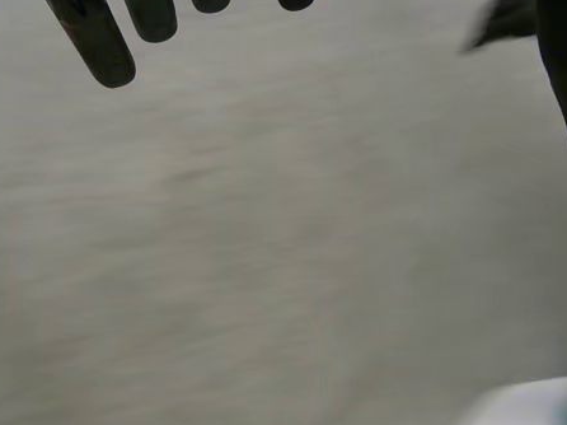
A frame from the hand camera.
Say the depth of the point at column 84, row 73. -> Maybe 717 mm.
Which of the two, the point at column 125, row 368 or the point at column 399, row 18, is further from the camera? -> I think the point at column 399, row 18.
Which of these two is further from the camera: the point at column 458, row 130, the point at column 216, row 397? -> the point at column 458, row 130
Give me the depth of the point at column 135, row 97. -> I'd estimate 740 mm.
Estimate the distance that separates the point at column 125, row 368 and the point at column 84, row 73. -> Looks like 411 mm.
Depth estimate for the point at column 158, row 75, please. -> It's roughly 775 mm from the lens.
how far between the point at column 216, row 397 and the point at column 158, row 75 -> ~478 mm
